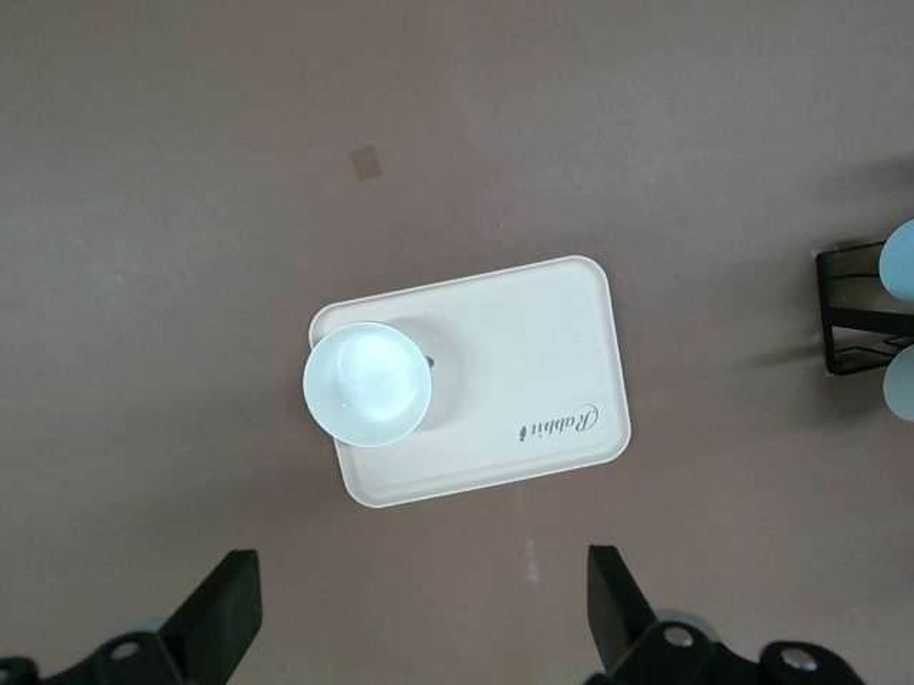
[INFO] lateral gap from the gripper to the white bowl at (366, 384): left 3.4 in
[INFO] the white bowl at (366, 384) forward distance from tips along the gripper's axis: 15.5 in
